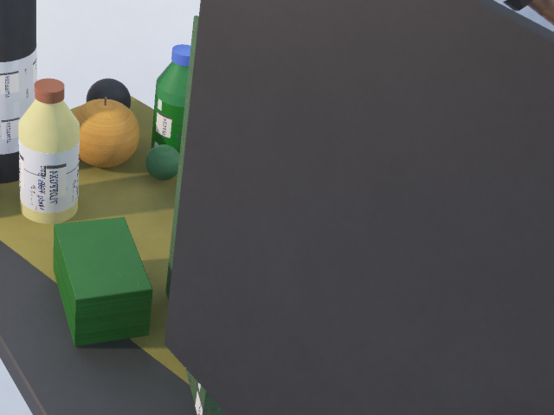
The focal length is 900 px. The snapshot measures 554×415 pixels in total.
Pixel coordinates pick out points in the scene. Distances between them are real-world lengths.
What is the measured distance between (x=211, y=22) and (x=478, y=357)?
0.807 feet

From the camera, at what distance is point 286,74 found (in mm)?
490

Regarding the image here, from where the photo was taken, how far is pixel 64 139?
936 mm

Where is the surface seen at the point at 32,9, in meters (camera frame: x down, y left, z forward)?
(-0.207, 0.256, 0.948)

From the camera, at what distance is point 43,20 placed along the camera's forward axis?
1.39 metres

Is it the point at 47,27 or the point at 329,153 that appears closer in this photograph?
the point at 329,153

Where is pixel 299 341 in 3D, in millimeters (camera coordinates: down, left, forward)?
(82, -14, 552)

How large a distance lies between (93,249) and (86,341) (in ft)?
0.29

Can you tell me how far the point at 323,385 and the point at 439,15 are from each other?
247 millimetres

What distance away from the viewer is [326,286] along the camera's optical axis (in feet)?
1.69

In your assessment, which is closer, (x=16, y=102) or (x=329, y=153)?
(x=329, y=153)

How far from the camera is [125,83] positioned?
154.1cm

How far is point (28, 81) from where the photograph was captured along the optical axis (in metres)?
0.99

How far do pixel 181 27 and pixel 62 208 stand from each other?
25.17 inches

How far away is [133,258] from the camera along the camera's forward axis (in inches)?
34.31

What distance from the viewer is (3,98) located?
0.97 meters

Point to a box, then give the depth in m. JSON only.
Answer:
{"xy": [101, 281], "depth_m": 0.838}

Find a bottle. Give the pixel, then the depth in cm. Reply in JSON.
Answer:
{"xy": [48, 156], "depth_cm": 93.9}

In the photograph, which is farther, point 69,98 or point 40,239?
point 69,98
